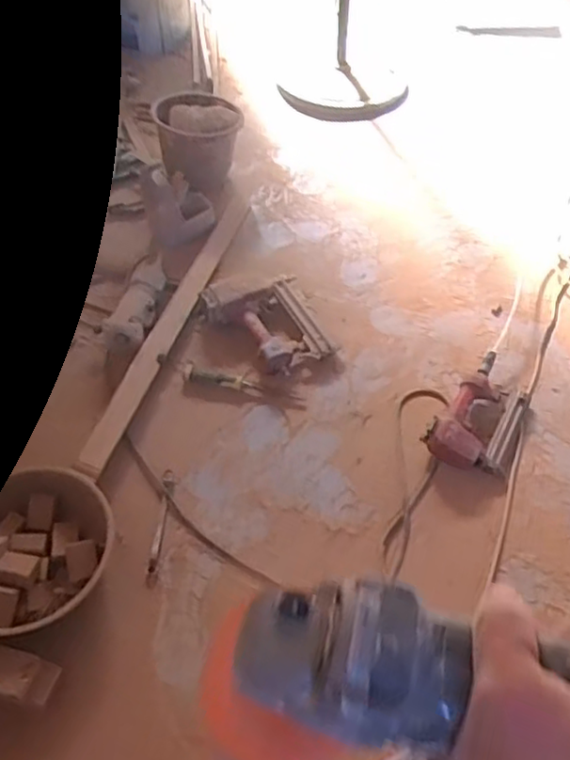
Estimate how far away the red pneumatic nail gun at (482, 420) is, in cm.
135.0
